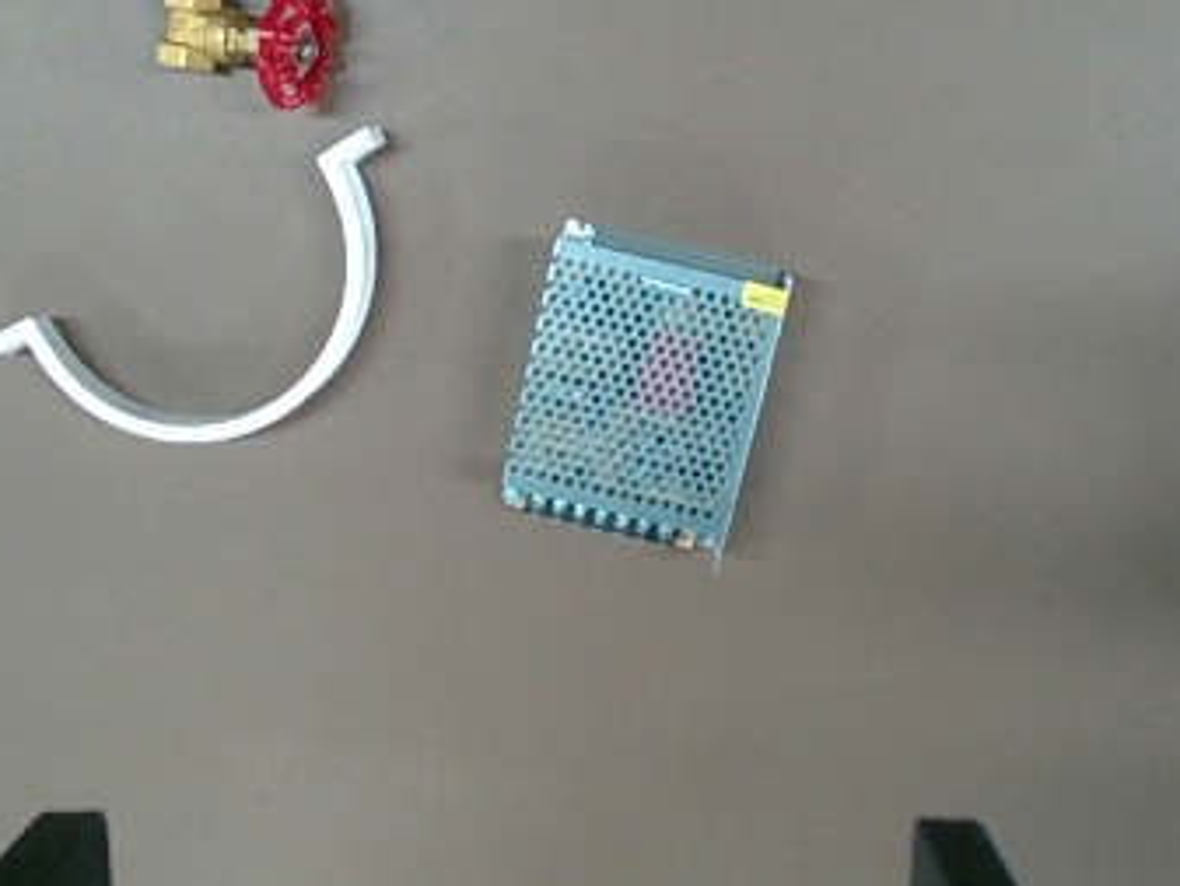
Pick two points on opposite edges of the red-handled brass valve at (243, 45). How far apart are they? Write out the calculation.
Actual size ≈ 7.4 cm
Endpoints: (162, 45), (337, 45)
Size in pixels = 337 − 162 = 175 px
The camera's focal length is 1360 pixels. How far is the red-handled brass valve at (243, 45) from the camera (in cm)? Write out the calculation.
Depth = focal length × actual size ÷ size in pixels = 1360 × 7.4 ÷ 175 = 57.5 cm
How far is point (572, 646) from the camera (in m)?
0.627
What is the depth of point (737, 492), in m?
0.572
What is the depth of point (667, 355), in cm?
56.8
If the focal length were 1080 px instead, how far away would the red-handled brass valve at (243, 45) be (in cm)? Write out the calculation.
Depth = focal length × actual size ÷ size in pixels = 1080 × 7.4 ÷ 175 = 45.7 cm
